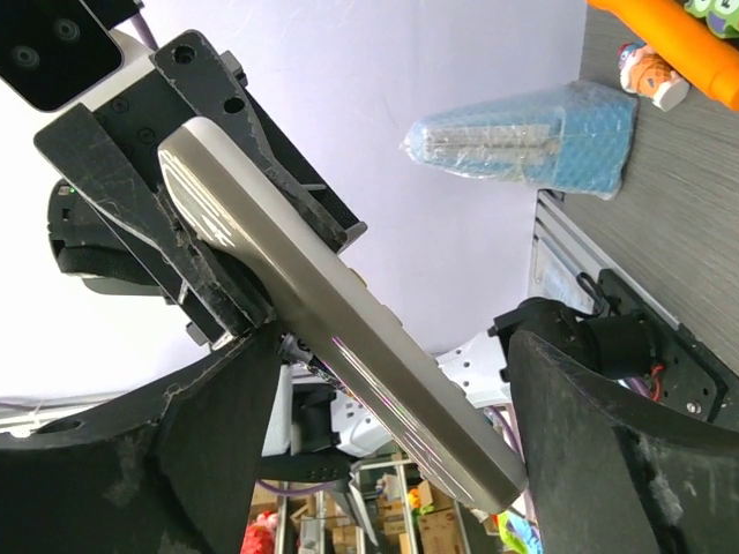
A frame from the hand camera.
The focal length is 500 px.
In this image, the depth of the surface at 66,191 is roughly 266 millimetres.
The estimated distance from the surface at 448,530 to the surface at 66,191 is 3973 millimetres.
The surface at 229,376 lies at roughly 107 millimetres from the camera.
